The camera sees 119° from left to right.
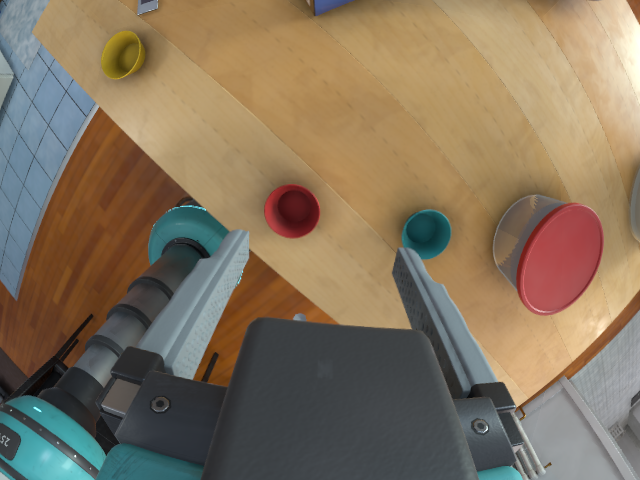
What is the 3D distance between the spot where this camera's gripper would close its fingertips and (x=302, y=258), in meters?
0.231

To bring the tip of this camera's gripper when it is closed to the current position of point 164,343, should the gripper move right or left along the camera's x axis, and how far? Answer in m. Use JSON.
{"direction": "left", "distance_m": 0.047}

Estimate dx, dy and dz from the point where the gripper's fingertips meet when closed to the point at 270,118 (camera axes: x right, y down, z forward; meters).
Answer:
(-0.059, -0.148, 0.167)

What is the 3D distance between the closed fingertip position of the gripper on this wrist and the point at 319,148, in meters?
0.212

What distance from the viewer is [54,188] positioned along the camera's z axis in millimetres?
1255

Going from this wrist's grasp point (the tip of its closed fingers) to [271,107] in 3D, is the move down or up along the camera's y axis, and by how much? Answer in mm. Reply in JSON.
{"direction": "up", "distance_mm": 160}

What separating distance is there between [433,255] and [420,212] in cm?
6.0

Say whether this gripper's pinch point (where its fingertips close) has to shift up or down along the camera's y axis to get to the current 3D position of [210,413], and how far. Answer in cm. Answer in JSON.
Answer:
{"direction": "down", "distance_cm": 2.7}

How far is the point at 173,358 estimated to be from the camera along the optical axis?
75mm

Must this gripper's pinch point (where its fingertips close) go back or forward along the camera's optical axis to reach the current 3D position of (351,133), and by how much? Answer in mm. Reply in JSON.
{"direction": "forward", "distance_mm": 173}

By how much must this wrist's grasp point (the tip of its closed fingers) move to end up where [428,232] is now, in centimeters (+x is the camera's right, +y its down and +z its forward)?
(13.9, -1.7, 21.3)

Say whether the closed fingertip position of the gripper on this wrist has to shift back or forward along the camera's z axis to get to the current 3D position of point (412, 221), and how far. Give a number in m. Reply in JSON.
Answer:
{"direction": "forward", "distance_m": 0.208}

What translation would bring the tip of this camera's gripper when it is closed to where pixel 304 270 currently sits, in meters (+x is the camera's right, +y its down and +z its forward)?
(-0.022, 0.033, 0.235)

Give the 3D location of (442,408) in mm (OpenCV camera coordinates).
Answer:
(16, 22, 34)

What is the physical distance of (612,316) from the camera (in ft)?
1.466

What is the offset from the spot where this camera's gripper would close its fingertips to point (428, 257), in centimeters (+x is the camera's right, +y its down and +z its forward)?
(13.3, 1.5, 19.8)

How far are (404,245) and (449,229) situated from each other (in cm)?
6.0

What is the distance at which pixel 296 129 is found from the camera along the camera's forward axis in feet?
1.117

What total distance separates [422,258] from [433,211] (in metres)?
0.061

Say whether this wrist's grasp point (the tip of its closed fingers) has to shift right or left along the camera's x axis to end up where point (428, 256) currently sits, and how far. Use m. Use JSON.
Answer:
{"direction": "right", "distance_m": 0.133}
